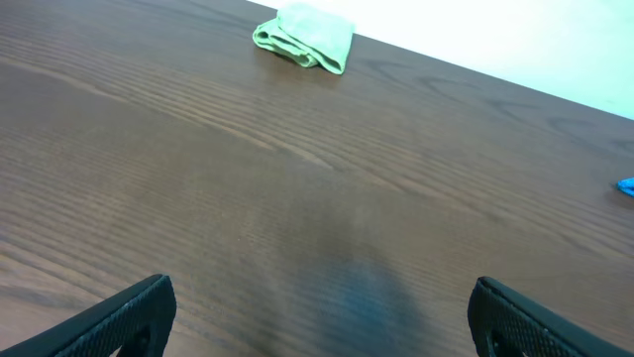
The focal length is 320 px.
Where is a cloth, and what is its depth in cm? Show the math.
Pixel: (307, 35)
Endpoints: (268, 21), (348, 51)
Span in the image = √((348 - 268)² + (51 - 21)²) = 85 px
Real span ≈ 11.8 cm
Depth = focal length × real span / span in the image = 320 × 11.8 / 85 = 44.4 cm
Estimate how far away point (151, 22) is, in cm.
45.5
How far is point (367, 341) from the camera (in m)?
0.216
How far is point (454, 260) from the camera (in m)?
0.275
